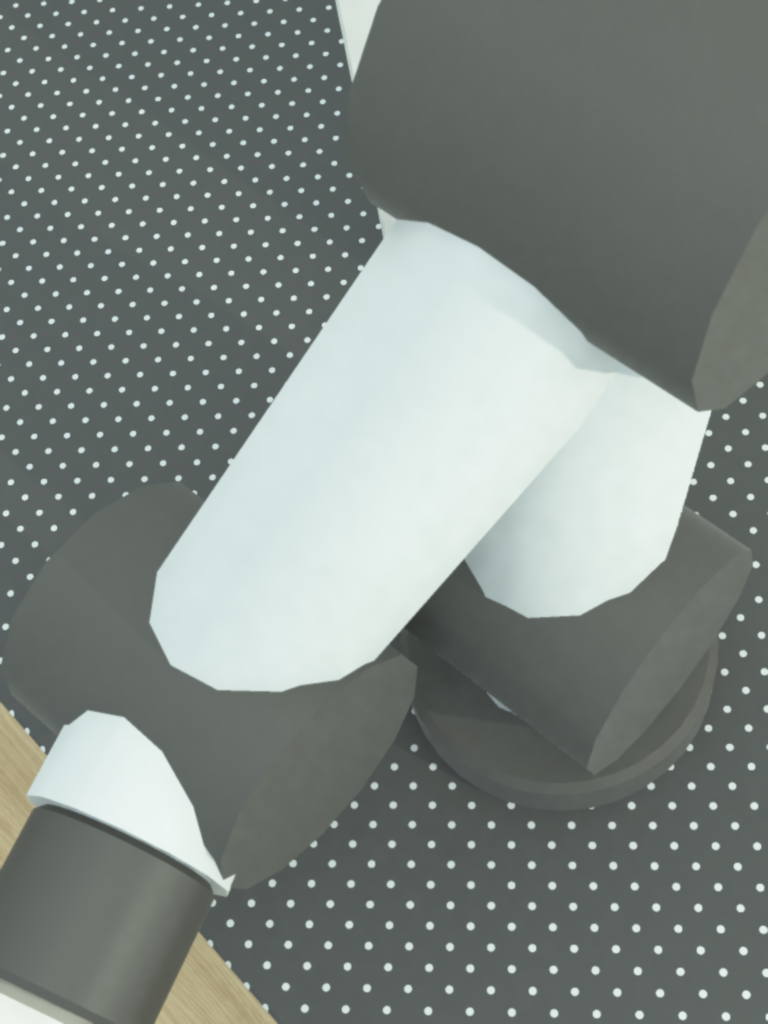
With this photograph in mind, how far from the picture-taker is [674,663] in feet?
1.967

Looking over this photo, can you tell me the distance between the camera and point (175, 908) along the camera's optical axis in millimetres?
530

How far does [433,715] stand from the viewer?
2.184 ft

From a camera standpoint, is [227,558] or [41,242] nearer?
[227,558]

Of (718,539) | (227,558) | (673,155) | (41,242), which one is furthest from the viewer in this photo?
(41,242)

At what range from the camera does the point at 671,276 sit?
1.196 feet

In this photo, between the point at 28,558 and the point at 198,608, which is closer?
the point at 198,608

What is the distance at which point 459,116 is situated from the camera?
0.386 metres

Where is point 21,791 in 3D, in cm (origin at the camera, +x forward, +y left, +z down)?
(154.4, 37.1, 28.6)

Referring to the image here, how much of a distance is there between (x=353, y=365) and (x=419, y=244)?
0.145 ft

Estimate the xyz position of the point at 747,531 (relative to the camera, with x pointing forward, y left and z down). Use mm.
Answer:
(723, -174, 9)

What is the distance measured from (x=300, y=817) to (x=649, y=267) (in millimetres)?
287

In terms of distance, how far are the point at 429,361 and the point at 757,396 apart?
36.8 centimetres

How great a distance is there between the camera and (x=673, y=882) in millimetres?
657

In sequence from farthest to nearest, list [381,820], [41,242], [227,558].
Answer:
[41,242] > [381,820] > [227,558]

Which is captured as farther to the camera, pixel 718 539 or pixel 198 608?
pixel 718 539

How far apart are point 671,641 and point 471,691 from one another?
12.7 centimetres

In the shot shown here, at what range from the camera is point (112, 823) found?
1.713ft

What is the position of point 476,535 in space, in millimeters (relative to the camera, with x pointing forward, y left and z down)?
(489, -30, 8)

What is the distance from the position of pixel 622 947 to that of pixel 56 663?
0.902 ft

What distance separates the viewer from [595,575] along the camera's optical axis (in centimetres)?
53.5

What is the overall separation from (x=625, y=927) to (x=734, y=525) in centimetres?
19.9

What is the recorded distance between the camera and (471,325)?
16.49 inches
